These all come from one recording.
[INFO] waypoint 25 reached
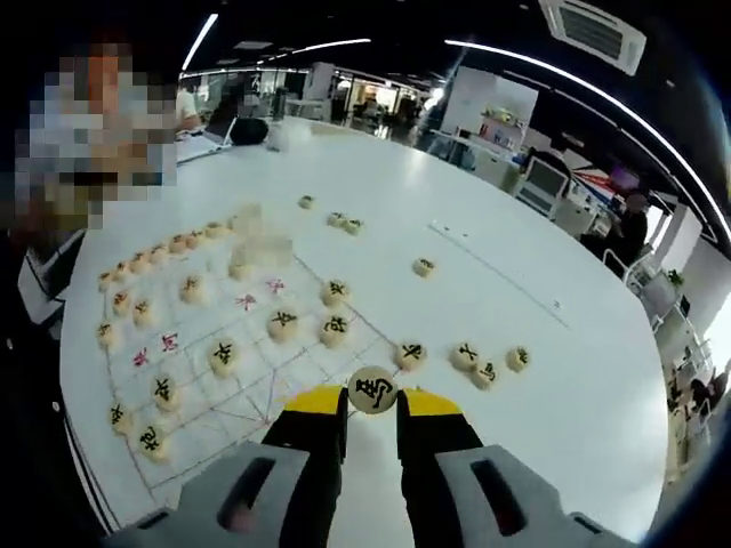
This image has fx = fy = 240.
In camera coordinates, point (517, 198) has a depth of 211.8 centimetres.
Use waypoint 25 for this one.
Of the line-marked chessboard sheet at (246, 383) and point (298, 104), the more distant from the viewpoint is point (298, 104).
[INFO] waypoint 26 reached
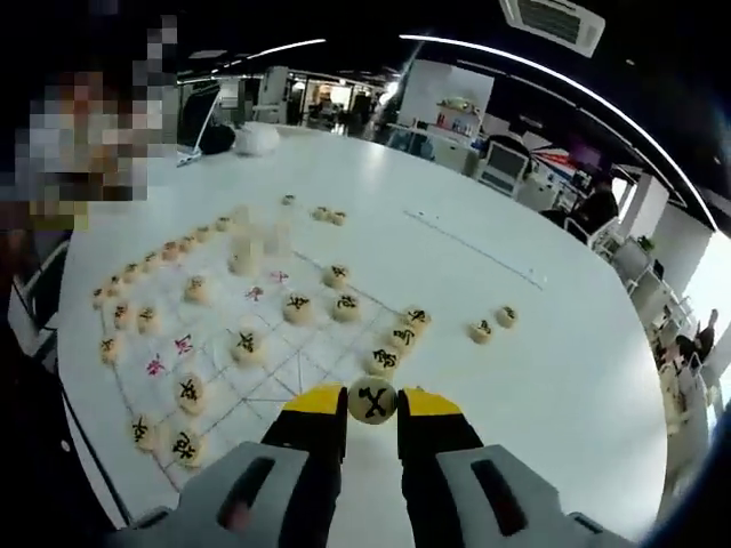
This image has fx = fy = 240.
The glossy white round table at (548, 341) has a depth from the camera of 23.6 centimetres.
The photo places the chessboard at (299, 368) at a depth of 16.7 centimetres.
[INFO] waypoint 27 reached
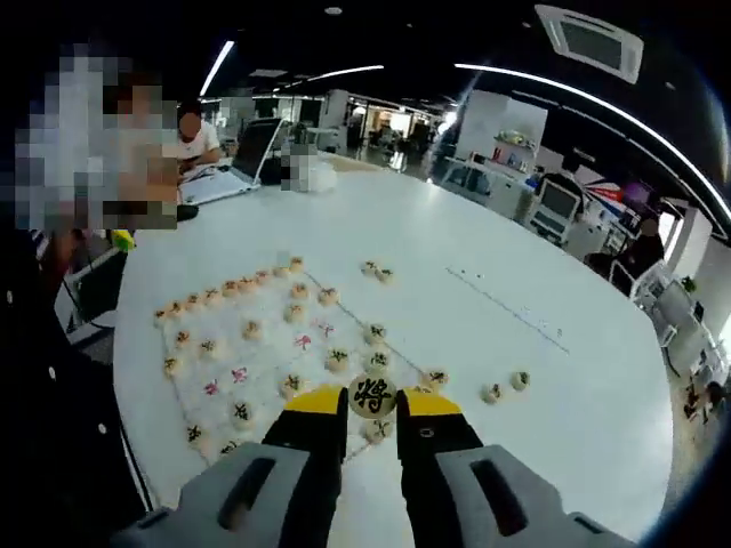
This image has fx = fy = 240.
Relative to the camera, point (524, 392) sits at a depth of 23.5 centimetres.
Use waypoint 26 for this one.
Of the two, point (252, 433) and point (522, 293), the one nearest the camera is point (252, 433).
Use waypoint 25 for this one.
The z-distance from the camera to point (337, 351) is 18.8 centimetres.
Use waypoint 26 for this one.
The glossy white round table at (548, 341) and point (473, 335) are 12.4 centimetres apart.
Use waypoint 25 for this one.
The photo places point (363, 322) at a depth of 21.6 centimetres.
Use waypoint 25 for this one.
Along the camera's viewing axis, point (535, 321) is 26.3 centimetres out.
